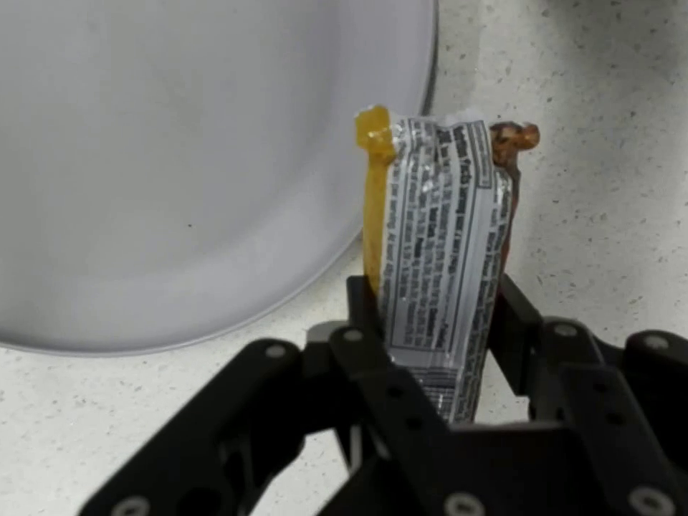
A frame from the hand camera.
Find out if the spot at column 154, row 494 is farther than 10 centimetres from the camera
No.
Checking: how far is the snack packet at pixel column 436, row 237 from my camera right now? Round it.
14 centimetres.
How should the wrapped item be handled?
Grip it gently so that the wrapper doesn't tear and the contents aren't crushed.
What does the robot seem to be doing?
It seems to be picking up a wrapped snack or putting it down near a plate.
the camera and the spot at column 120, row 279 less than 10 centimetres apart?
No.
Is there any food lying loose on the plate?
No, it's empty.
